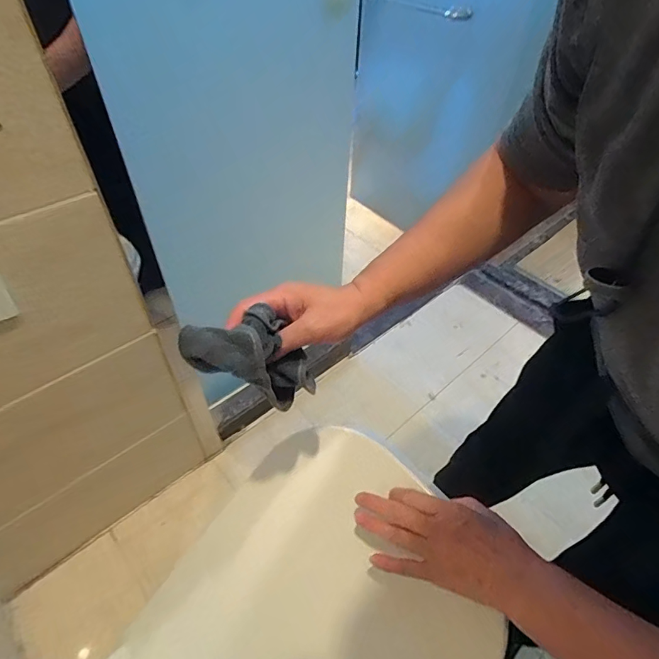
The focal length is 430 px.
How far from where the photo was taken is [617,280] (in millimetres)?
262

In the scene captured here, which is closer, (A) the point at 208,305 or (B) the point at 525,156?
(B) the point at 525,156

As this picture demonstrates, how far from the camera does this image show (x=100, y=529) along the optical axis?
109.9 cm

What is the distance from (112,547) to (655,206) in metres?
1.258

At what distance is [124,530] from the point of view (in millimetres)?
1100

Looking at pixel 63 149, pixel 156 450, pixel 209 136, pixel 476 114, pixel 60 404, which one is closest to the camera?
pixel 63 149

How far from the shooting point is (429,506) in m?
0.431

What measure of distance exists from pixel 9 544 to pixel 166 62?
1.003m

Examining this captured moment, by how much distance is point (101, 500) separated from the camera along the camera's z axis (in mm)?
1041

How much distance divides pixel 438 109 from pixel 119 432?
59.24 inches

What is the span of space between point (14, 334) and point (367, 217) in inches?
58.06

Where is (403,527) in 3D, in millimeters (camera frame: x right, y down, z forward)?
(74, 198, 430)

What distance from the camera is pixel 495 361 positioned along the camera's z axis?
1521 millimetres

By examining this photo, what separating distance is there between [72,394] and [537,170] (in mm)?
821

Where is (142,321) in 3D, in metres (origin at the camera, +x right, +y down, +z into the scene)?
(-0.354, -0.016, 0.815)

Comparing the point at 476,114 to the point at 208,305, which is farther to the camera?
the point at 476,114

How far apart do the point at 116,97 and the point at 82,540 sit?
3.337ft

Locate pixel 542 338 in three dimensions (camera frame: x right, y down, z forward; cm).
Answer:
(78.4, 3.3, 158.2)

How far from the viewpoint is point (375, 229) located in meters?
1.908

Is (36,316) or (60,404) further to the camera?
(60,404)

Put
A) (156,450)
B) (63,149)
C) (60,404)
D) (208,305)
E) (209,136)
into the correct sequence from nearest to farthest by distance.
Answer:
(63,149)
(60,404)
(209,136)
(156,450)
(208,305)

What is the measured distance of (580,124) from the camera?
0.828 feet

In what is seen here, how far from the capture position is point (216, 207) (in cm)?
111.0
